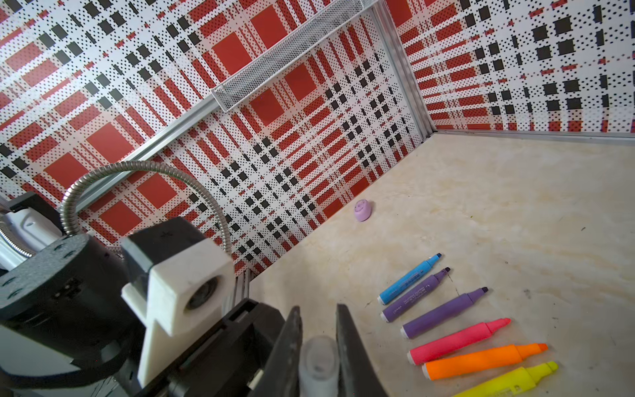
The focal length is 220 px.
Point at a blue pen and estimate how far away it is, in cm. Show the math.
Location: (422, 269)
Edge pixels: (379, 302), (441, 254)
Size in pixels = √((441 - 379)² + (302 - 254)²) = 78 px
Actual size ≈ 12.4 cm
Depth = focal length × actual size / size in pixels = 220 × 12.4 / 78 = 35.0 cm
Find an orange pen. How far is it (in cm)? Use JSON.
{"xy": [503, 356], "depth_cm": 23.3}
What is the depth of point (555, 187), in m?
0.35
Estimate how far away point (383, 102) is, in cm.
70.2
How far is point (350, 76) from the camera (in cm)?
65.0
